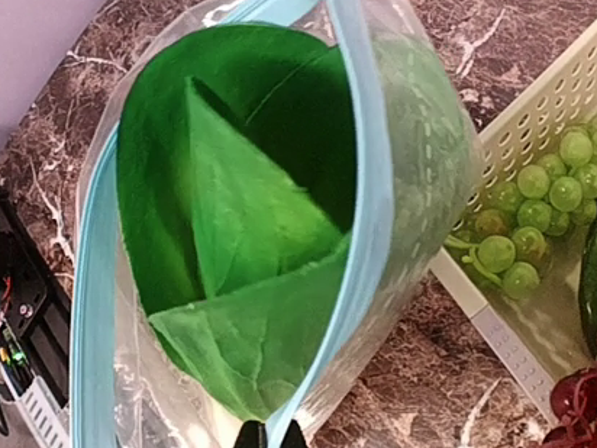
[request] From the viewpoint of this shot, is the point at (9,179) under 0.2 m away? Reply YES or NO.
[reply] NO
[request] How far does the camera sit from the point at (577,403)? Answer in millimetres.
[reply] 158 mm
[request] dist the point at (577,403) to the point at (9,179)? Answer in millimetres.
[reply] 618 mm
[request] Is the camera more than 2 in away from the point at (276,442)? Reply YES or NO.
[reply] YES
